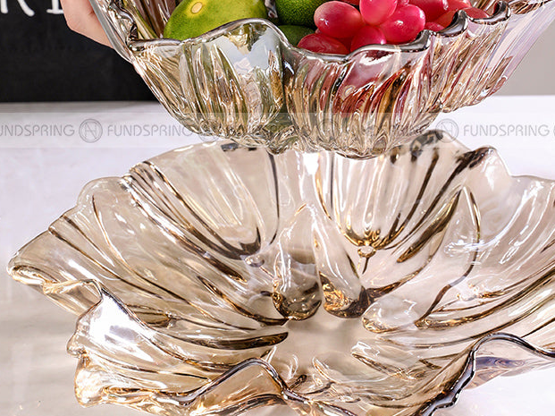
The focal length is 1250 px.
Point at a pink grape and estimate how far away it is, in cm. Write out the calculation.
Location: (338, 19)
Edges: (315, 14), (364, 25)
Apparent size = √((364 - 315)² + (25 - 14)²) = 50 px
True size ≈ 2.4 cm
Distance from the camera = focal length · true size / apparent size = 1250 · 2.4 / 50 = 60.0 cm
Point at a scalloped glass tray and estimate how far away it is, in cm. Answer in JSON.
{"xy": [326, 284], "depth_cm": 68.6}
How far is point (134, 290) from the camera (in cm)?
66.1
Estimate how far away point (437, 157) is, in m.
0.749
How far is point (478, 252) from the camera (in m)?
0.700
